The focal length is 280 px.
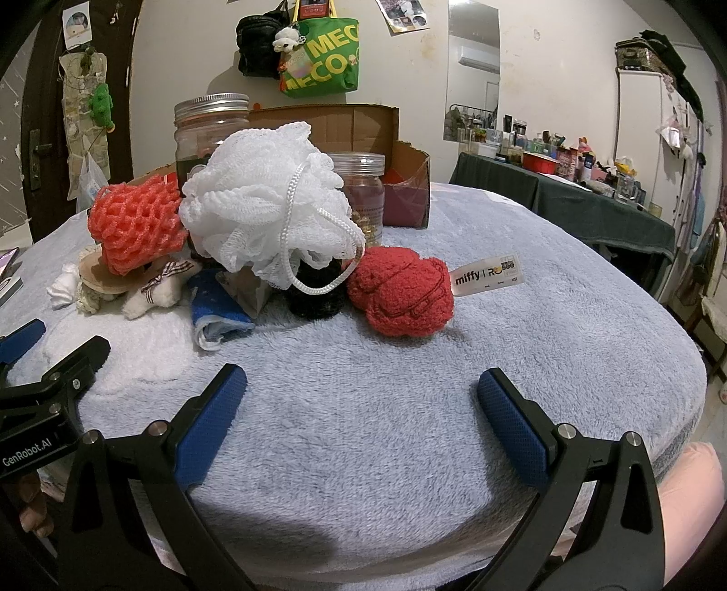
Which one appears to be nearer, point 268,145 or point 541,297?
point 268,145

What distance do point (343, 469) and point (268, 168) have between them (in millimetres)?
114

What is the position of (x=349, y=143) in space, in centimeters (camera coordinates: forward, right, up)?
(44.8, -2.1, 25.8)

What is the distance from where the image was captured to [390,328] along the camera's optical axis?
0.412ft

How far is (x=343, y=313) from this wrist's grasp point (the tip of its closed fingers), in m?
0.034

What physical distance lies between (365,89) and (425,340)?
134.9 centimetres

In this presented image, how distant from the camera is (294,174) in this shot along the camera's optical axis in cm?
10.6

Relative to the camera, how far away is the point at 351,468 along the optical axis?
0.257 feet

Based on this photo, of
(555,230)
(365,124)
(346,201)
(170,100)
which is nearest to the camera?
(346,201)

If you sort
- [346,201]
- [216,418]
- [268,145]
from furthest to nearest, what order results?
[346,201], [268,145], [216,418]

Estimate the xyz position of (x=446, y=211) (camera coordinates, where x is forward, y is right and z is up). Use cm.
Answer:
(33.2, 10.7, 9.8)

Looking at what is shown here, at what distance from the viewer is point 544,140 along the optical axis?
1113 mm

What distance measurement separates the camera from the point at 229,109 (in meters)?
0.140

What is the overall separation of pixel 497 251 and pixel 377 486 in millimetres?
222

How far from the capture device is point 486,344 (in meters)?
0.131

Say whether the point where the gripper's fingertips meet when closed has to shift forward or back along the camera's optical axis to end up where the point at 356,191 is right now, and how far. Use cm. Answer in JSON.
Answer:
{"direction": "forward", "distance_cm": 4.4}

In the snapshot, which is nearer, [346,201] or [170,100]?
[346,201]

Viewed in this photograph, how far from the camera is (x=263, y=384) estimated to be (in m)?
0.106

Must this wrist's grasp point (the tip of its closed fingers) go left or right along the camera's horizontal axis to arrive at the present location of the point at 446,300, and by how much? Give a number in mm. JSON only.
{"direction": "right", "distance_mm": 38}

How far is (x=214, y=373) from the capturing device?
10.8 cm

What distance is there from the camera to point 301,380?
0.110m

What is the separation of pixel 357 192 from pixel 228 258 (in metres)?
0.100

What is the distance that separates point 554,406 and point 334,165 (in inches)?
7.10

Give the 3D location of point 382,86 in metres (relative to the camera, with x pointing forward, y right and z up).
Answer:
(1.068, 0.101, 0.960)

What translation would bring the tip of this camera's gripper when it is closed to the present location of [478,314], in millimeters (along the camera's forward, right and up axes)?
(22, 66, 22)

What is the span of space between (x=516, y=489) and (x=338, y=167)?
0.189 meters

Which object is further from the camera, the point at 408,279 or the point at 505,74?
the point at 505,74
